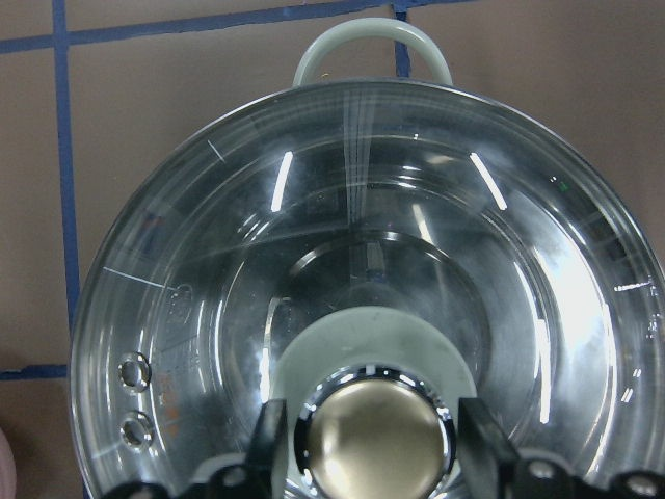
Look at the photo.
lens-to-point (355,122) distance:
7.6 inches
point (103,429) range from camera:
7.6 inches
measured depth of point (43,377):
13.4 inches
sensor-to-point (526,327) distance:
8.3 inches
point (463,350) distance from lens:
8.6 inches
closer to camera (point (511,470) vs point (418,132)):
point (511,470)
